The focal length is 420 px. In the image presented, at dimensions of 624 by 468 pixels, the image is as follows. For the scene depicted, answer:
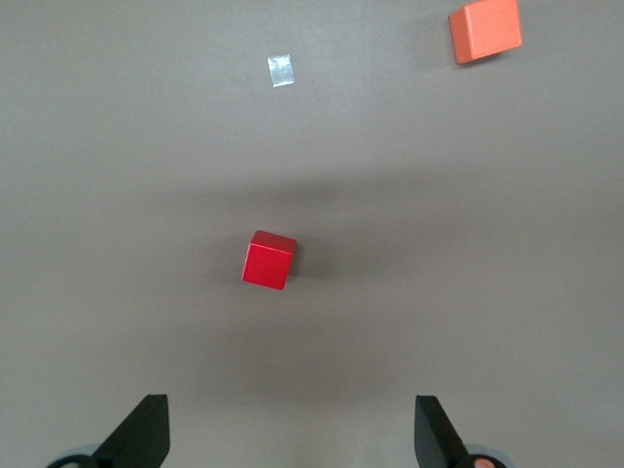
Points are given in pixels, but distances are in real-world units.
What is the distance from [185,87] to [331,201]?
205 mm

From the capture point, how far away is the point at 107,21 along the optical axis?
0.442 m

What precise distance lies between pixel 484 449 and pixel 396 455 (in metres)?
0.129

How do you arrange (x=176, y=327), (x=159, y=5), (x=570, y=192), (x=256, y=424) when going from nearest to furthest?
(x=159, y=5) → (x=570, y=192) → (x=176, y=327) → (x=256, y=424)

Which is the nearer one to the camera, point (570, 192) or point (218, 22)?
point (218, 22)

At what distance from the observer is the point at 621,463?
0.609 m

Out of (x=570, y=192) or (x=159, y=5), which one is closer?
(x=159, y=5)

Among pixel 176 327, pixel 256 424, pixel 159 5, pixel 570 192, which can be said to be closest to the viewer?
pixel 159 5

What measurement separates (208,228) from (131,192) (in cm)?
9.8

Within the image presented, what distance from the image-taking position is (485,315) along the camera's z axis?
539 mm

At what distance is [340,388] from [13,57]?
0.551 metres

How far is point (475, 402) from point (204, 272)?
0.417 meters

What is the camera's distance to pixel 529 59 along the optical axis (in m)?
0.451

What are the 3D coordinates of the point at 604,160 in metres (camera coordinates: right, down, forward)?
(0.341, -0.086, 0.481)

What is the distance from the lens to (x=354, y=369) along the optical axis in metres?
0.564

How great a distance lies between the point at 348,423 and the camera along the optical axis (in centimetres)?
58.9

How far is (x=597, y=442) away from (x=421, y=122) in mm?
545

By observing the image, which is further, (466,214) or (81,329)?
(81,329)

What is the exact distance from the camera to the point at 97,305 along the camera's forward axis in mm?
537

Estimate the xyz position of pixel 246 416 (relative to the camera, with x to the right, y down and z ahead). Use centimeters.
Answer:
(-9.3, 26.0, 58.7)

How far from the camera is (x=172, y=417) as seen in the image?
587 mm

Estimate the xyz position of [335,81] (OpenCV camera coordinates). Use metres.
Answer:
(0.025, -0.166, 0.458)

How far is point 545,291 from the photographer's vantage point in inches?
20.82
